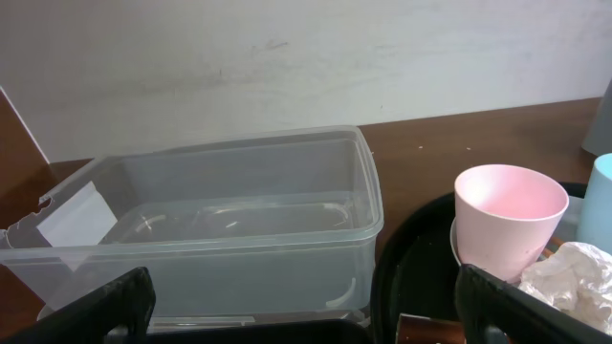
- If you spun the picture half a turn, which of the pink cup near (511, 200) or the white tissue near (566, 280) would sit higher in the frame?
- the white tissue
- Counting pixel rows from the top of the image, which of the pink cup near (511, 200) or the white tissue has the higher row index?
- the white tissue
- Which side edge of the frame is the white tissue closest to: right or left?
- right
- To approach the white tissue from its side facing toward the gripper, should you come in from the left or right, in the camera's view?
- left
